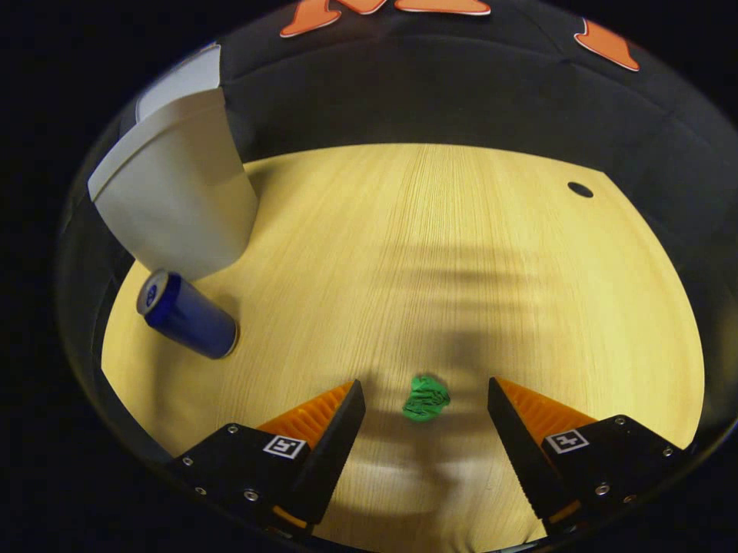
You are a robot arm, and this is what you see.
The distance from the camera to the small green crumpled paper at (425, 398) comes out to 5.9 inches.
Looking through the camera, the wooden table at (463, 253) is about 9.3 inches away.
The estimated depth of the spot at (521, 449) from the camera is 2.5 inches.
The wooden table at (463, 253) lies at a distance from the small green crumpled paper at (425, 398) of about 6.4 inches.
